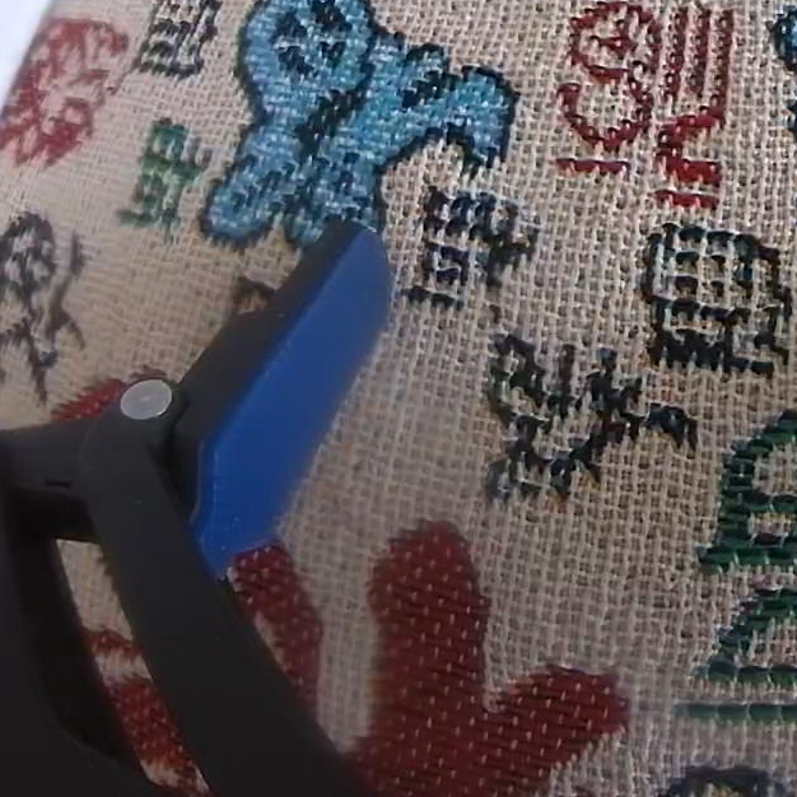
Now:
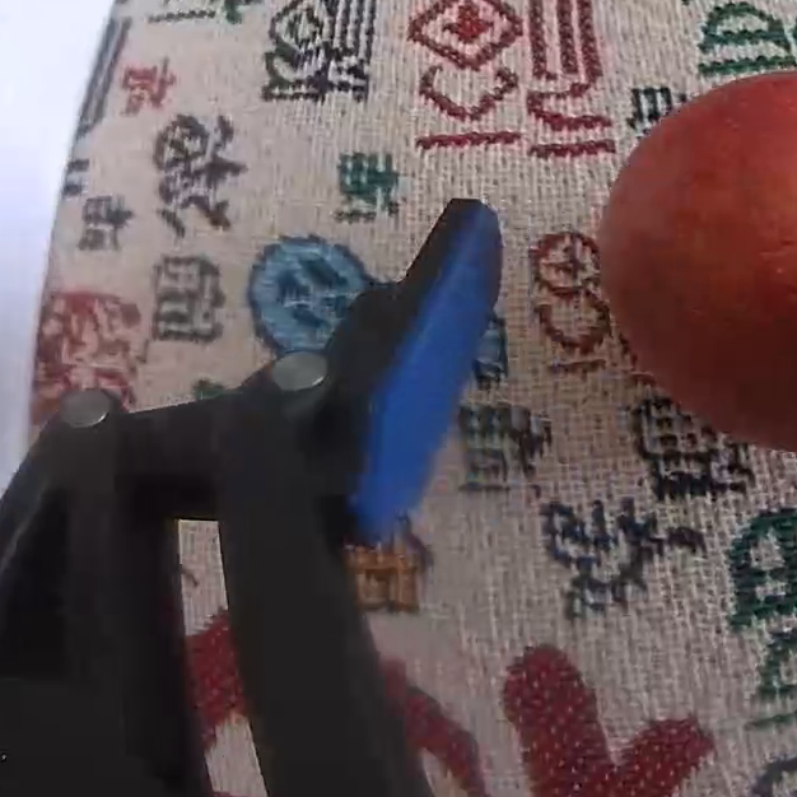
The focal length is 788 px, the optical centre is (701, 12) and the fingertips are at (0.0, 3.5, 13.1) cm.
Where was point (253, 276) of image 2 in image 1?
[254, 12]
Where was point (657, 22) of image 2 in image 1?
out of view
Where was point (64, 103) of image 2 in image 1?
out of view
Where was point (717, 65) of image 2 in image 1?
out of view
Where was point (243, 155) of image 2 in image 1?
out of view
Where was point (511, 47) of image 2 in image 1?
out of view
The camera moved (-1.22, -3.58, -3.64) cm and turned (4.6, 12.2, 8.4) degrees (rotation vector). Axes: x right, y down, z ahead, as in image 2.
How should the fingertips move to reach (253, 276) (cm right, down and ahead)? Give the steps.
Match in image 1: (254, 12)
Lens distortion: too large to triangulate
Estimated depth: about 15.4 cm
Right of the camera: about -10.4 cm
Down from the camera: about 6.1 cm
From the fingertips = (right, down, depth) - fingertips = (-10.4, 6.1, 15.4) - (0.0, 3.5, 13.1) = (-10.4, 2.6, 2.3) cm
Would the fingertips close on that exact spot? no
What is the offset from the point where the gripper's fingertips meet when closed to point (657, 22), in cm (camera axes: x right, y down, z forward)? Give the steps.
Match in image 1: out of view, so can't triangulate
Estimated depth: about 21.4 cm
Right of the camera = (x - centre x) * depth / focal length = (657 - 701) * 21.4 / 788 = -1.2 cm
Down from the camera = (y - centre y) * depth / focal length = (22 - 12) * 21.4 / 788 = 0.3 cm
From the fingertips = (right, down, depth) - fingertips = (-1.2, 0.3, 21.4) - (0.0, 3.5, 13.1) = (-1.2, -3.2, 8.3) cm
Would the fingertips close on that exact spot? no
